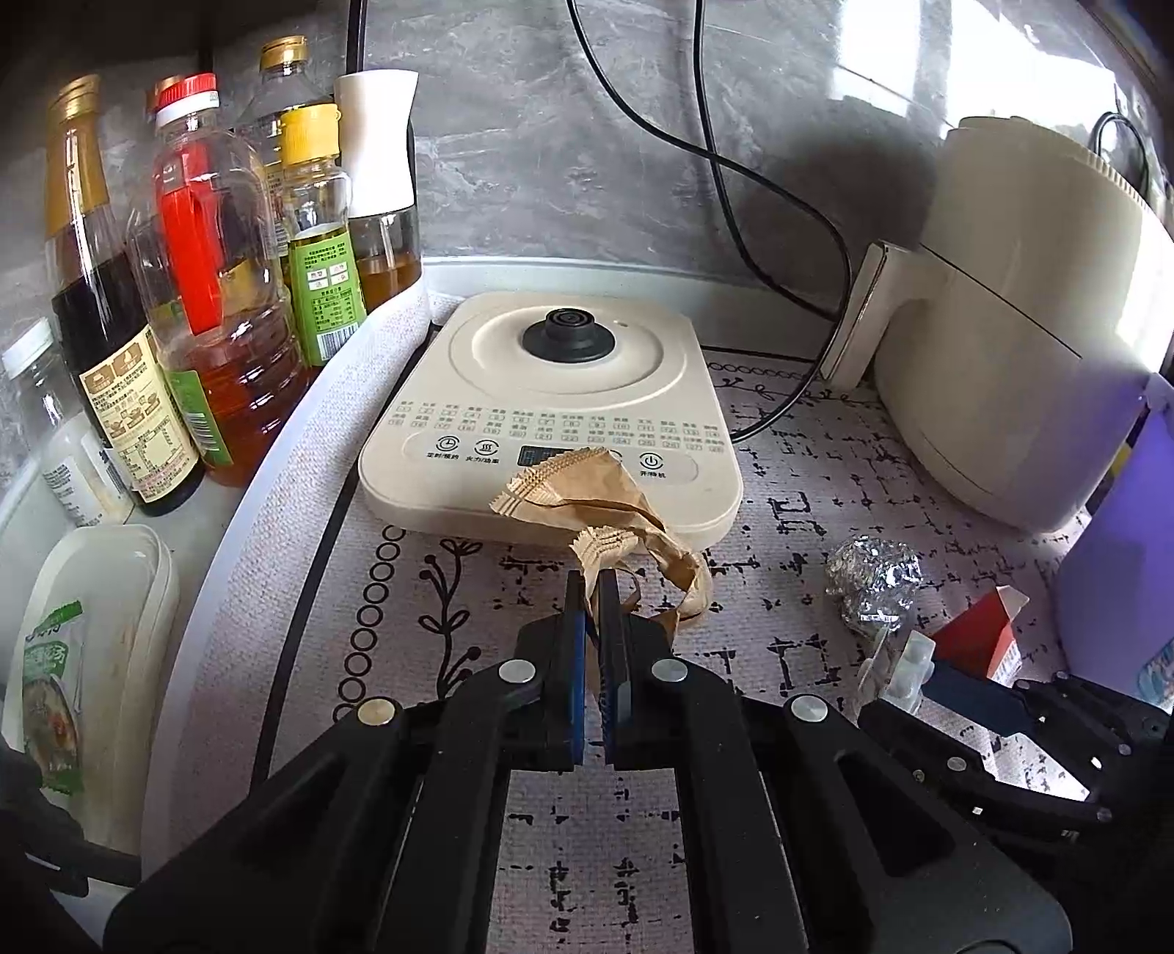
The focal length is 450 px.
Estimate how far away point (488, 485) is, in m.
0.180
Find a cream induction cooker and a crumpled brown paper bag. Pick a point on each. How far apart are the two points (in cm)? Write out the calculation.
Cream induction cooker: pixel (558, 397), depth ≈ 22.9 cm
Crumpled brown paper bag: pixel (602, 507), depth ≈ 14.1 cm
Difference in the image plane ≈ 5.3 cm
Depth difference = 22.9 - 14.1 = 8.8 cm
Distance = sqrt(difference in the image plane^2 + depth difference^2) = sqrt(5.3^2 + 8.8^2) = 10.3 cm
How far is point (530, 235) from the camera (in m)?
0.317
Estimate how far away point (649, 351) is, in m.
0.273
